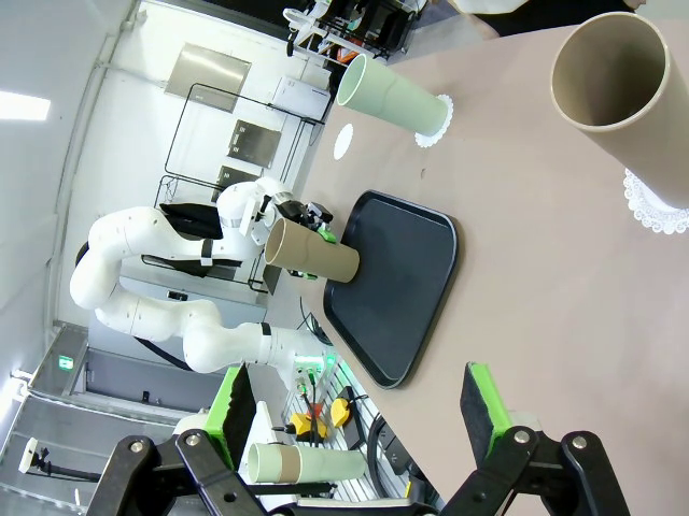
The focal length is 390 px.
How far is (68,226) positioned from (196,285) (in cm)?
170.2

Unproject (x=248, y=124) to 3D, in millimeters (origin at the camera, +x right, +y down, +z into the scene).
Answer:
(-1085, -1634, 4012)

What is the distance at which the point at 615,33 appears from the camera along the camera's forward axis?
6.77 inches

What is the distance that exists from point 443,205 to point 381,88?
190 mm

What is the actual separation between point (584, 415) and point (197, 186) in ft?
14.070

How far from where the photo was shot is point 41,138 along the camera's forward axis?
2568 mm

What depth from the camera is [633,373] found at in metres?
0.251

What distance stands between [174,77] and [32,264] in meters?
2.488

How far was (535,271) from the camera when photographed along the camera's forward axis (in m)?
0.372

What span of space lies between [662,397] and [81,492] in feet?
11.562

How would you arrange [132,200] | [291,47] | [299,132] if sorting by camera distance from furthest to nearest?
[299,132] → [132,200] → [291,47]

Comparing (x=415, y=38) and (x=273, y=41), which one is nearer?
(x=415, y=38)

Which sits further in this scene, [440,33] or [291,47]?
[291,47]

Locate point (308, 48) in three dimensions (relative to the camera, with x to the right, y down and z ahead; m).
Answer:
(-0.364, -2.155, 3.331)

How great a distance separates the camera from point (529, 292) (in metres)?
0.375

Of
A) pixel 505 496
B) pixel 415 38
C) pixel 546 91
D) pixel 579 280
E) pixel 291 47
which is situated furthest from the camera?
pixel 291 47

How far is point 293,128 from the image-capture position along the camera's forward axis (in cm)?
418.5

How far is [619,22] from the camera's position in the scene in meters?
0.159

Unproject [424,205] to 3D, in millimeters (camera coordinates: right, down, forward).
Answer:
(119, -100, 578)

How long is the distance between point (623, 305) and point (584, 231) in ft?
0.283

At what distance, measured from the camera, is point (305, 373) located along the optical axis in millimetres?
1040

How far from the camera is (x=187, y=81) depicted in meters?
3.638
